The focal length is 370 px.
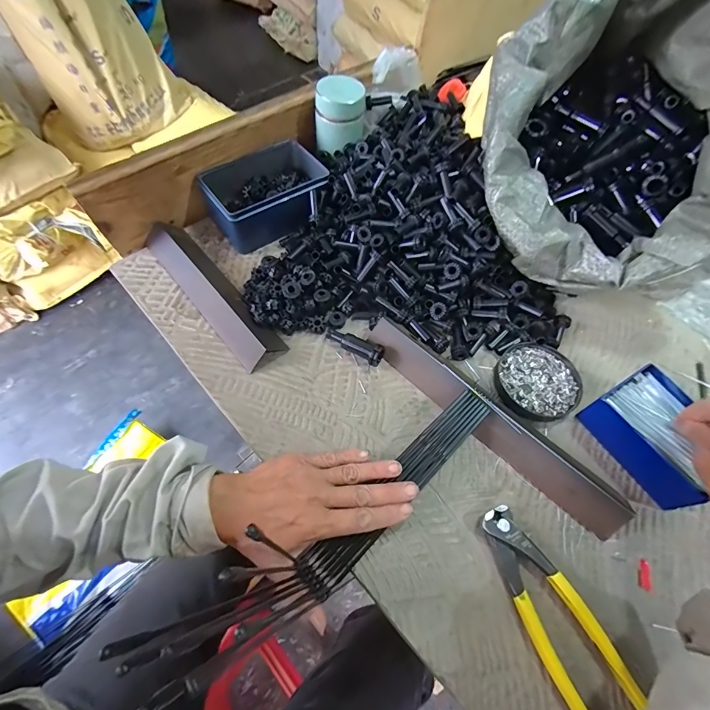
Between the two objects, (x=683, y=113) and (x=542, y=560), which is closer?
(x=542, y=560)

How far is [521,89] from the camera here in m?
0.374

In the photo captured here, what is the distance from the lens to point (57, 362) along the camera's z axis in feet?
4.597

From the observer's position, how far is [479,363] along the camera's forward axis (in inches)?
16.16

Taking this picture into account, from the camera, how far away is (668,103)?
0.444 meters

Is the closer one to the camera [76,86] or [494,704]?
[494,704]

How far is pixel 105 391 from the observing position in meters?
1.314

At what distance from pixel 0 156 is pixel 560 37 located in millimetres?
1646

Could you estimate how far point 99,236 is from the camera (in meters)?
1.432

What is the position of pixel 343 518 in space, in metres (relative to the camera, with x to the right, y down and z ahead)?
(-0.009, 0.131, 0.298)

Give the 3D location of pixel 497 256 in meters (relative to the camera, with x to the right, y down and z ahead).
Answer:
(0.165, -0.114, 0.430)

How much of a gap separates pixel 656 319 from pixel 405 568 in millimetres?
427

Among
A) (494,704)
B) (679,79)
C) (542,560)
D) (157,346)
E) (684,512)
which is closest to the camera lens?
(494,704)

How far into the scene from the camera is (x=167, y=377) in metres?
1.319

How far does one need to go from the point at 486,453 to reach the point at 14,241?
1.720 metres

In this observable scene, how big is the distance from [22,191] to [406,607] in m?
1.736

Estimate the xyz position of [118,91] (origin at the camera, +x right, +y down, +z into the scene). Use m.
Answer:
(-0.875, -0.972, 1.371)

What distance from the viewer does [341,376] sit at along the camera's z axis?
1.297 ft

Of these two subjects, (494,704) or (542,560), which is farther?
(542,560)

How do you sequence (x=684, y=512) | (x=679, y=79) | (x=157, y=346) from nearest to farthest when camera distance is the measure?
(x=684, y=512) → (x=679, y=79) → (x=157, y=346)

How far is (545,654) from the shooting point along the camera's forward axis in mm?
275

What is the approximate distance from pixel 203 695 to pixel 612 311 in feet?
2.314

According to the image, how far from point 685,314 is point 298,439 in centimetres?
49.8
